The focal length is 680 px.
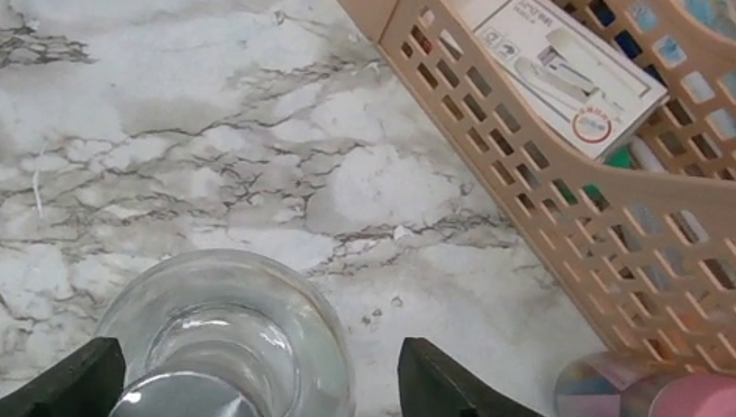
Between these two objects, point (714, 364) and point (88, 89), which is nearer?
point (714, 364)

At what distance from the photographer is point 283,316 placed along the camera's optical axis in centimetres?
19.9

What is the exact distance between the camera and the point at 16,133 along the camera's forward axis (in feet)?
1.127

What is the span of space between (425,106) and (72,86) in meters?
0.189

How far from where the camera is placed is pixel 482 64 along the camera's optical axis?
299mm

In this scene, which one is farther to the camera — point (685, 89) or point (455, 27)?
point (685, 89)

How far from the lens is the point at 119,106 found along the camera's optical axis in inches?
13.94

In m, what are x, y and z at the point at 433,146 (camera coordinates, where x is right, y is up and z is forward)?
(0.034, 0.033, 0.378)

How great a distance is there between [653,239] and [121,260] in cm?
24.9

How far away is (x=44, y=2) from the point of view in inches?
14.00

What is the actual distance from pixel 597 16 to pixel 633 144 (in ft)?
0.228

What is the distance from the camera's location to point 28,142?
34.4 centimetres

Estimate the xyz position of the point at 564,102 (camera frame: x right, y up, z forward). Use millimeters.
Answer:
(89, 48, 327)

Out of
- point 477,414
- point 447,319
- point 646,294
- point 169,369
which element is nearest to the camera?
point 477,414

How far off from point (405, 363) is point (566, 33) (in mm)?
241

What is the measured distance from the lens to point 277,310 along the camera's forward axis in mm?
199

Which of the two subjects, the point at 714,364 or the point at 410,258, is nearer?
the point at 714,364

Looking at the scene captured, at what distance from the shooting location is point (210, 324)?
0.184 metres

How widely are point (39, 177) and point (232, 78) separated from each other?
11.5 cm

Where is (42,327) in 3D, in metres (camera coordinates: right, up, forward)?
(-0.169, -0.061, 0.332)

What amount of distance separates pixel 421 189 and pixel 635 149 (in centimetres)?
11.3

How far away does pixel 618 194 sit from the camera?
10.82 inches

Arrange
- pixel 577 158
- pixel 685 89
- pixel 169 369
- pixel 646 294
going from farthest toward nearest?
pixel 685 89 → pixel 646 294 → pixel 577 158 → pixel 169 369
